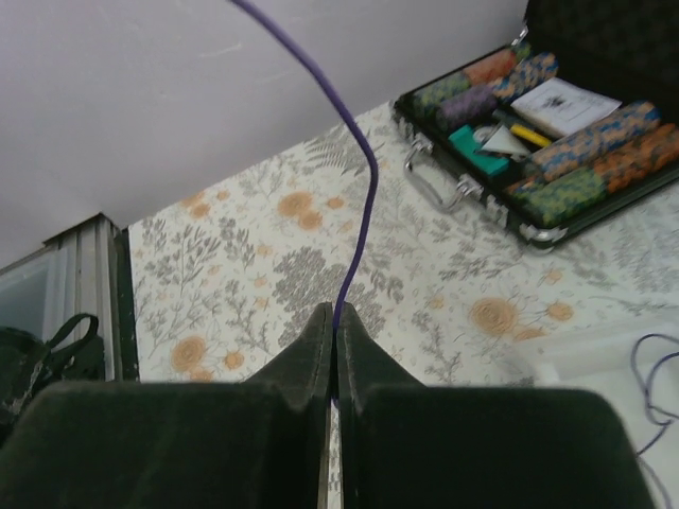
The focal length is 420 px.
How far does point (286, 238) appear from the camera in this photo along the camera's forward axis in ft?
1.637

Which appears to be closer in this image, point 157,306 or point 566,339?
point 566,339

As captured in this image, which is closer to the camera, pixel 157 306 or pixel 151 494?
pixel 151 494

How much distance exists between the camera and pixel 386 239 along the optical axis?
0.458 metres

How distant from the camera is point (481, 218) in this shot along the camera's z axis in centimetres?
44.2

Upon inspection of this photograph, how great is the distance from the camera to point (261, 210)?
0.541 m

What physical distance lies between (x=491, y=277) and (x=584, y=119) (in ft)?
0.715

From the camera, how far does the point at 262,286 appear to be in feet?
1.512

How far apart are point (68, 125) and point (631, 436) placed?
0.665 m

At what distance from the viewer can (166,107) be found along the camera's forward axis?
21.92 inches

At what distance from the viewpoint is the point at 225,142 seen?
623mm

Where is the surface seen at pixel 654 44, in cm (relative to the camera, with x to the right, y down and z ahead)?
(32.9, -22.6, 43.3)

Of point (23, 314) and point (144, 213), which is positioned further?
point (144, 213)

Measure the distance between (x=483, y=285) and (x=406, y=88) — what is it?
42.5cm

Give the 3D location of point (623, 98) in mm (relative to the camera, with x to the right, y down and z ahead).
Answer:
(312, -178, 454)

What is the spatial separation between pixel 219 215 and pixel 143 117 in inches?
6.54

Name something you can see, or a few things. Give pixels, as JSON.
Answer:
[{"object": "purple cable", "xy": [371, 180]}]

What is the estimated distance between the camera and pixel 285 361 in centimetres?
9.1
